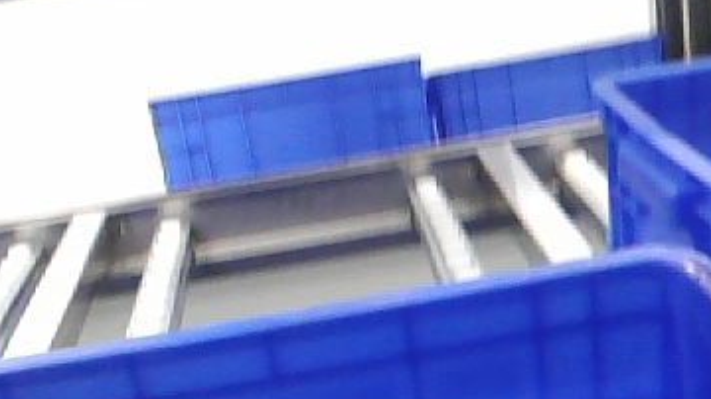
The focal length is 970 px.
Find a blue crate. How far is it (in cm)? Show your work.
Location: (332, 117)
Edges: (161, 146), (426, 104)
Size in the image = sqrt((426 - 161)**2 + (146 - 104)**2) = 268 px
Physical size ~ 42.3 cm
Depth = focal length * physical size / size in the image = 970 * 42.3 / 268 = 153.1 cm
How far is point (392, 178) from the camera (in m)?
1.16
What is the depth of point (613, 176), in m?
0.76
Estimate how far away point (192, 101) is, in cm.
151.5
